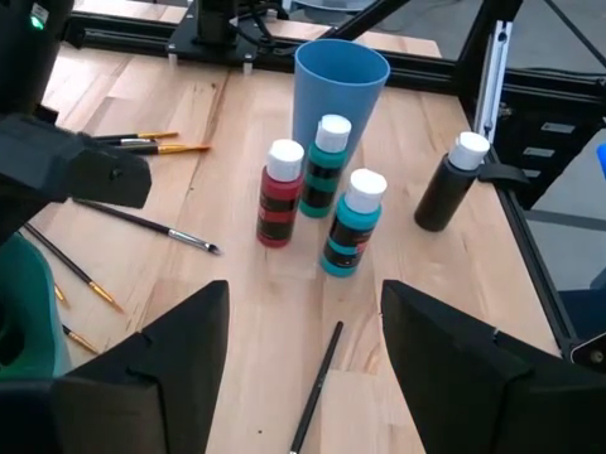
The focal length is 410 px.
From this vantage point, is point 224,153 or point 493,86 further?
point 493,86

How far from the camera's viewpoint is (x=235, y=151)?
1.498 ft

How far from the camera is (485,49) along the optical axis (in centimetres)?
55.5

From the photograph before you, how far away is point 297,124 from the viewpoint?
0.40 m

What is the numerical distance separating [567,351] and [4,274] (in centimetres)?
40.4

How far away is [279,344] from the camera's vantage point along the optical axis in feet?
1.02

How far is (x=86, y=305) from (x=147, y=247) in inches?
2.78

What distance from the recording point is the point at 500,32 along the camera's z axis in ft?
1.76

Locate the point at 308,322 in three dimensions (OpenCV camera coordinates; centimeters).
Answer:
(0.4, 7.6, 32.8)

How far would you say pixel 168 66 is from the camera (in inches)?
22.08

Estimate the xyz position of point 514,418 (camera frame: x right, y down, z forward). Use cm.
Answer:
(2.9, 2.7, 5.9)

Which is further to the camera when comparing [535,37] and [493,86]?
[535,37]

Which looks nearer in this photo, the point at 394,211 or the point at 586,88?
the point at 394,211

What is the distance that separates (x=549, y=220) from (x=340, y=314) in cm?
169.6

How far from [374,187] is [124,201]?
188mm

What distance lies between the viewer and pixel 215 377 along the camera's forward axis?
0.292 feet

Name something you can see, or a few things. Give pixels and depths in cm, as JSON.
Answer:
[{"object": "dark brush", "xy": [318, 394], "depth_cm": 28.9}]

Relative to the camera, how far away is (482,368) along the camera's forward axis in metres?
0.07
